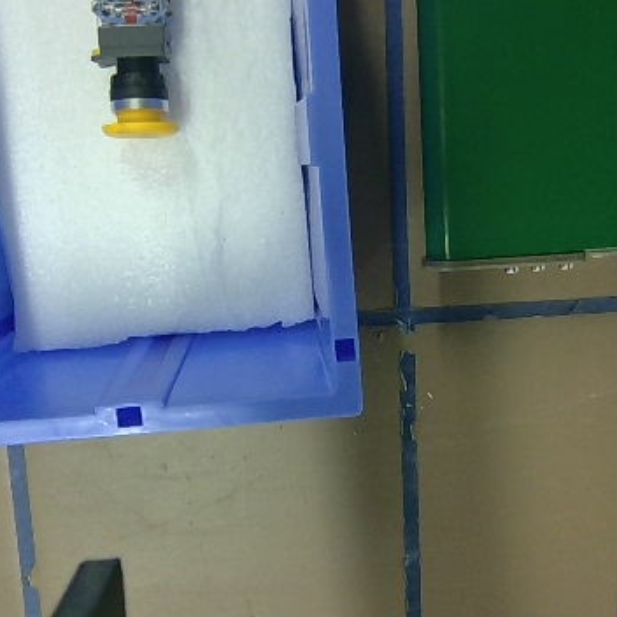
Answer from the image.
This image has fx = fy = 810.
The yellow button at (139, 121) is the target. How far do I shift sideways and vertically to align? I'd say 95 mm to the left and 112 mm up.
If we only count the gripper's forward direction, how far is the yellow button at (139, 121) from the fingertips? 261 mm ahead.
